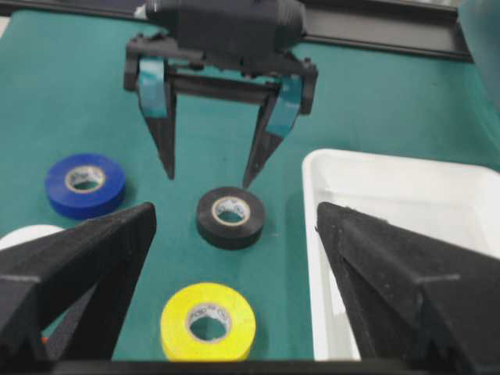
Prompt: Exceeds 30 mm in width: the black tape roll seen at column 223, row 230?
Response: yes

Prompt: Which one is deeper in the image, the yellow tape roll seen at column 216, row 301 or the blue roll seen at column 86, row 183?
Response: the blue roll

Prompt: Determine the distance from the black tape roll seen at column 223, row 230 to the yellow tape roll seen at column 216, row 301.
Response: 7.3 cm

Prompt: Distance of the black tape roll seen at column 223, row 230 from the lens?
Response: 45.4 cm

